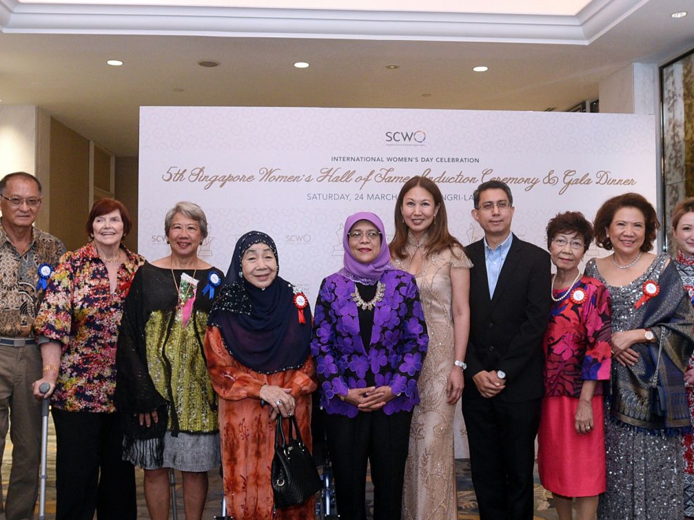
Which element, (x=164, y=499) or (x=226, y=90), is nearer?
(x=164, y=499)

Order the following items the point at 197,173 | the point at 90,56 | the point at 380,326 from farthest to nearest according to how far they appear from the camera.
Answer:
the point at 90,56
the point at 197,173
the point at 380,326

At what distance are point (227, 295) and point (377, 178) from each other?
2.15 meters

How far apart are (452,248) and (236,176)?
2021mm

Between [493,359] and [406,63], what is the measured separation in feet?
12.0

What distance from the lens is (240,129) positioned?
15.5 ft

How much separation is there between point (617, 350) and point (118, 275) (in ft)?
7.17

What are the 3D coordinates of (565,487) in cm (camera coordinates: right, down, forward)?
(93, 97, 309)

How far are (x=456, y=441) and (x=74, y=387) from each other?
2.95 m

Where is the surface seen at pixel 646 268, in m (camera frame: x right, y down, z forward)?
(1.27, 0.03, 3.05)

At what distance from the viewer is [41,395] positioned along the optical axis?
3.09 meters

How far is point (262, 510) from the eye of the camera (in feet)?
9.61

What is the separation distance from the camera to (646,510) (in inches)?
120

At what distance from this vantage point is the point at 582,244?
3.15m

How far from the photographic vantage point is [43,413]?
322 cm

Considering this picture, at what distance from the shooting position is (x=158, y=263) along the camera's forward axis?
312cm

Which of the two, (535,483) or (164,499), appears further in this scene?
(535,483)

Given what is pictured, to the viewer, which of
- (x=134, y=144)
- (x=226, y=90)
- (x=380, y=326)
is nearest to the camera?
(x=380, y=326)

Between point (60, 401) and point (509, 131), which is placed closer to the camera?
point (60, 401)

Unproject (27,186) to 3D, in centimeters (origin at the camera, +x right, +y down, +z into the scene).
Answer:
(-144, -33, 323)

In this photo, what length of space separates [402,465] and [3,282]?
1921 mm

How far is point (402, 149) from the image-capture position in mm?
4844

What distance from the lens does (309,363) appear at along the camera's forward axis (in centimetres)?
299
